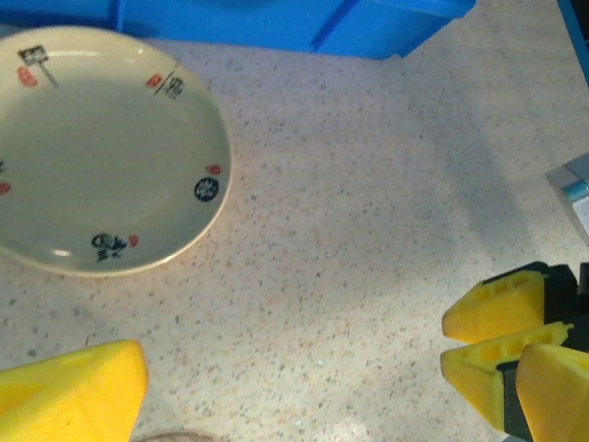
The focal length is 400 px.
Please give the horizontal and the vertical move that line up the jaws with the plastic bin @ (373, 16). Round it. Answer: right 3 cm, up 7 cm
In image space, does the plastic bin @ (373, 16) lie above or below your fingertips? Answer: above
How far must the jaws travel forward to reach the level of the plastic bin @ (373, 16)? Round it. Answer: 27 cm
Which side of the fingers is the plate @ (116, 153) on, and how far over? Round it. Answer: left 13 cm
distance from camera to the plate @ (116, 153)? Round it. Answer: 25 cm
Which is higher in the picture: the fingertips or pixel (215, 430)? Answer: the fingertips
